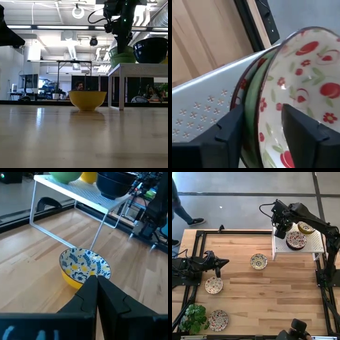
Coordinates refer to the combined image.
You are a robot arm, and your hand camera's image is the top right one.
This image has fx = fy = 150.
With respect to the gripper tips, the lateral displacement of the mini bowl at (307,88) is 4.8 cm right.
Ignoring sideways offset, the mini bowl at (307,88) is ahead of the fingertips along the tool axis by 4.5 cm.
